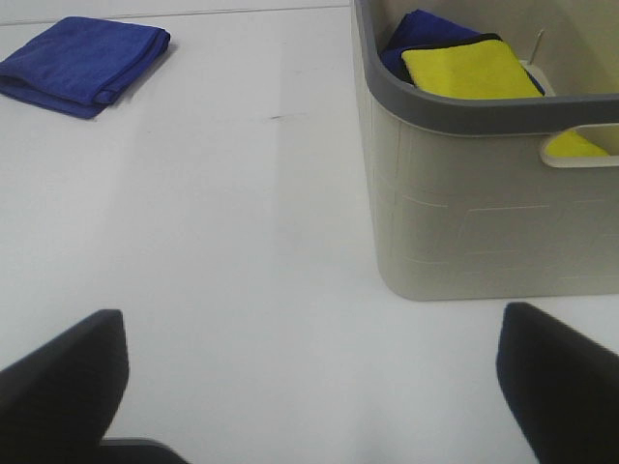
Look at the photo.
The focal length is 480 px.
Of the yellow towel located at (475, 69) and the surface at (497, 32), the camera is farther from the surface at (497, 32).
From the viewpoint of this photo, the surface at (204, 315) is 40.3 cm away.
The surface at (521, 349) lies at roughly 11.0 cm from the camera.
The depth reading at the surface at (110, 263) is 44.4 cm.
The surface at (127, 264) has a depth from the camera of 44.2 cm.
